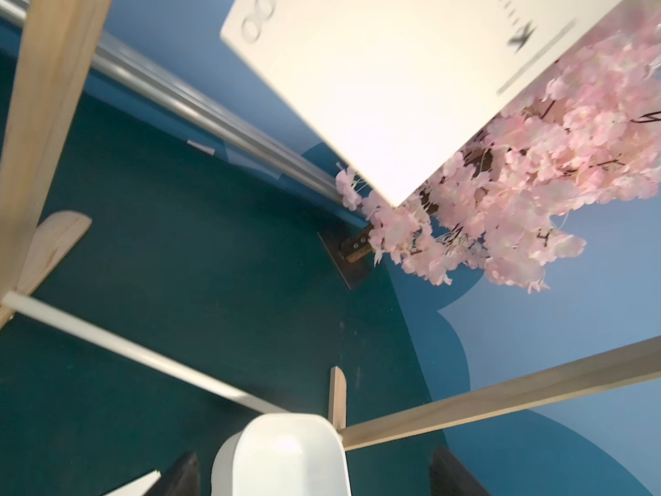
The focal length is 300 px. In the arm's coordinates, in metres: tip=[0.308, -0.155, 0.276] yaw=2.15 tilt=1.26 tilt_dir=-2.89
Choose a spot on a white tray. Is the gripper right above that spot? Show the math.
White tray: at (286, 471)
Where the gripper would land: (86, 494)
Offset right in the image: about 0.205 m
Offset up in the image: about 0.030 m
Image right, in the arm's axes = (cos(yaw), sin(yaw)) = (cos(2.15), sin(2.15)) = (-0.547, 0.837)
Image up, in the arm's axes = (-sin(yaw), cos(yaw)) = (-0.837, -0.547)
Move = offset right * image right + offset up * image up = 0.205 * (-0.547, 0.837) + 0.030 * (-0.837, -0.547) = (-0.137, 0.155) m
Goal = tip + move = (0.308, -0.155) + (-0.137, 0.155) = (0.171, 0.000) m
Distance to move = sqrt((-0.137)^2 + 0.155^2) = 0.207 m
Lined up (within 0.02 m)? 0.207 >= 0.02, so no
